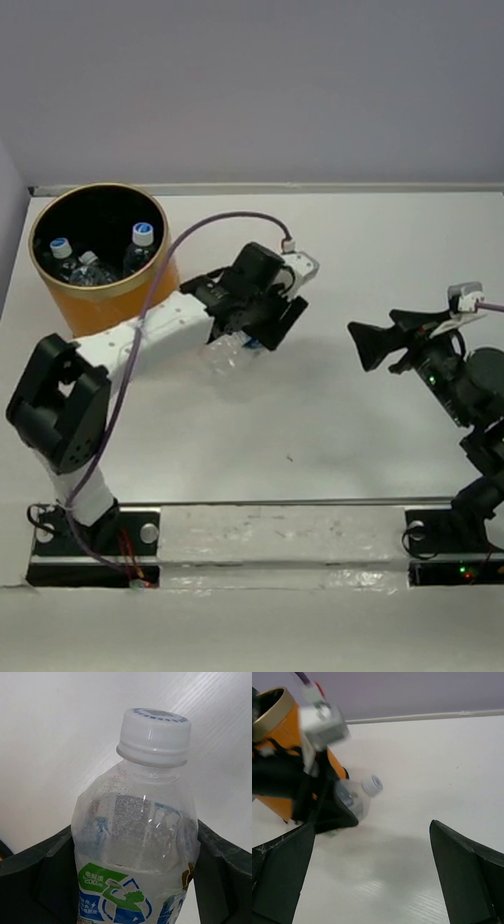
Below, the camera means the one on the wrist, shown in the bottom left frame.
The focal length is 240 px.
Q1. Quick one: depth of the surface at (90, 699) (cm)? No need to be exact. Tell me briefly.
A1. The surface at (90, 699) lies at roughly 23 centimetres from the camera.

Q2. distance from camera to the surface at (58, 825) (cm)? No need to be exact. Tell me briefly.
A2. From the lens, the surface at (58, 825) is about 26 centimetres away.

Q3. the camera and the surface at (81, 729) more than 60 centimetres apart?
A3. No

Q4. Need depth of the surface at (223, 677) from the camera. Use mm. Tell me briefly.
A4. The depth of the surface at (223, 677) is 210 millimetres.

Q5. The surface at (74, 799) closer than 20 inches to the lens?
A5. Yes

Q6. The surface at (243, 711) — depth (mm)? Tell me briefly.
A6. The camera is separated from the surface at (243, 711) by 213 millimetres.

